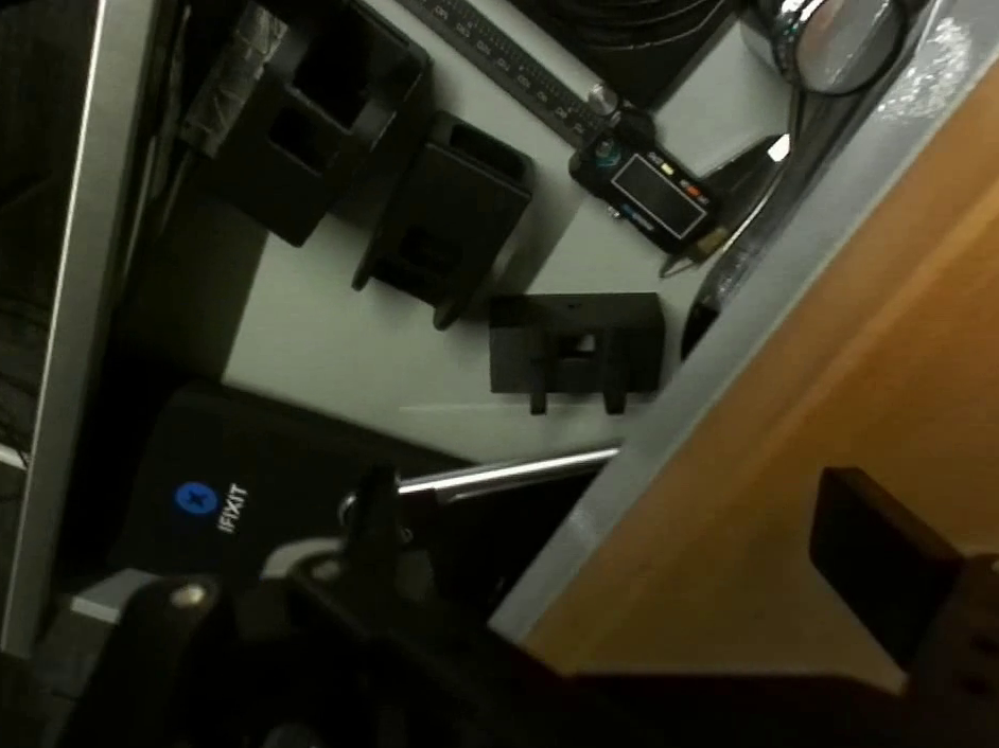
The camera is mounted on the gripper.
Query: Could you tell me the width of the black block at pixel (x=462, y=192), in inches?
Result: ~1.8 in
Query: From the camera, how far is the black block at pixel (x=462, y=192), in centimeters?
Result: ~29.1 cm
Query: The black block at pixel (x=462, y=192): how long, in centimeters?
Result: ~7.1 cm
